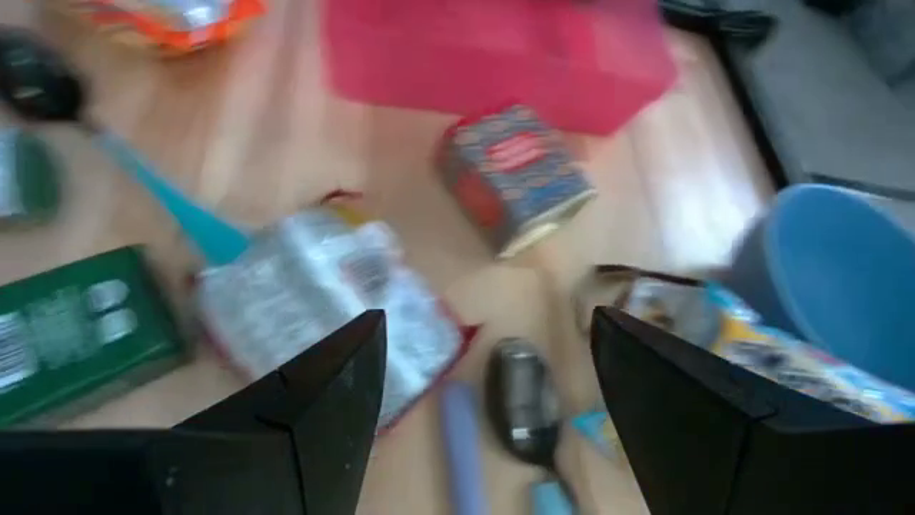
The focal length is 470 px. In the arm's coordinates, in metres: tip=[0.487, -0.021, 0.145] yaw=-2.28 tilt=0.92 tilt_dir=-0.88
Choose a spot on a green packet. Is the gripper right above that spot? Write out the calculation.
Green packet: pixel (90, 341)
Going straight down, the gripper lands at: (411, 441)
Error right in the image ≈ -0.140 m
Error up in the image ≈ 0.027 m
Image right, in the arm's axes = (cos(yaw), sin(yaw)) = (cos(-2.28), sin(-2.28)) = (-0.651, -0.759)
Image up, in the arm's axes = (-sin(yaw), cos(yaw)) = (0.759, -0.651)
Move = error right · image right + error up · image up = -0.140 · (-0.651, -0.759) + 0.027 · (0.759, -0.651) = (0.112, 0.089) m
Target = tip + move = (0.487, -0.021) + (0.112, 0.089) = (0.599, 0.068) m
Distance to move = √(0.112² + 0.089²) = 0.143 m
Lined up (within 0.02 m)? 0.143 ≥ 0.02, so no
